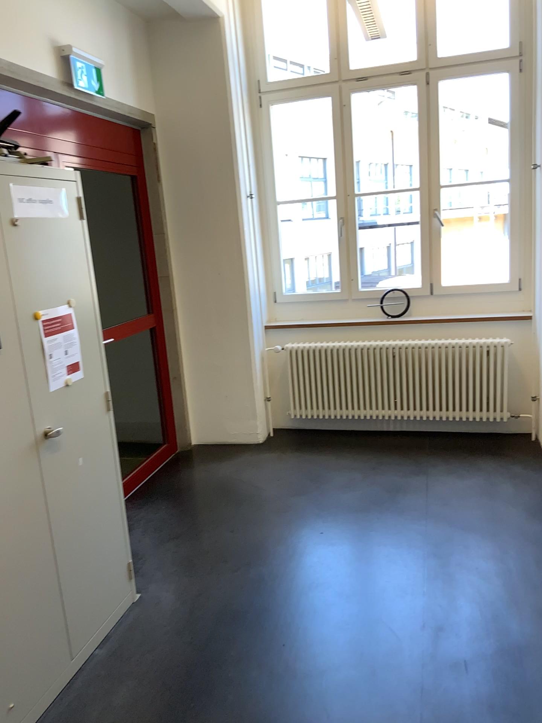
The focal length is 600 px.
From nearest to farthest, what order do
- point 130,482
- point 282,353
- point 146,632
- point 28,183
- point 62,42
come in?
point 28,183, point 146,632, point 62,42, point 130,482, point 282,353

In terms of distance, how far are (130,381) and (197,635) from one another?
2.53 meters

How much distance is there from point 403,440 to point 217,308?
1.71 meters

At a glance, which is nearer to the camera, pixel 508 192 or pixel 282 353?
pixel 508 192

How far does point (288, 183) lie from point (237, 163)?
0.61 metres

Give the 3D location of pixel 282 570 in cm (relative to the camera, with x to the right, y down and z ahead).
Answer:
(6, 104, 288)

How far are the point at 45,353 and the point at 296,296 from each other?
2993mm

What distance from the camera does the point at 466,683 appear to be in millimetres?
2104

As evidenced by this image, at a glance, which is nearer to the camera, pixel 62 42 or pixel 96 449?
pixel 96 449

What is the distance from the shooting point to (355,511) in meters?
3.42

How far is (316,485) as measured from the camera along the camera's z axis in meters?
3.80

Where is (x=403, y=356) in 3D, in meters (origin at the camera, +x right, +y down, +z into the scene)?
(1.00, 0.02, 4.47)

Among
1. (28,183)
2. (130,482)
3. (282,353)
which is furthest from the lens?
(282,353)

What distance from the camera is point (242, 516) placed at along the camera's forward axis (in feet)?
11.3

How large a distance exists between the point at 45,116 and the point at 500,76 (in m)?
3.02

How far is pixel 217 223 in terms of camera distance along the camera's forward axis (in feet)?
14.3

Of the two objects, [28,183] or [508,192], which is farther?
[508,192]

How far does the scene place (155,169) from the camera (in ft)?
14.0

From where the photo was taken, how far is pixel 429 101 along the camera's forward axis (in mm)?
4293

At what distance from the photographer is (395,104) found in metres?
4.46

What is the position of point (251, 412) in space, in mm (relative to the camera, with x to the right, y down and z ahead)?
(-143, 453, 4633)

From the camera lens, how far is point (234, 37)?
4.20 metres

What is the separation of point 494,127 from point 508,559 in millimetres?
2973
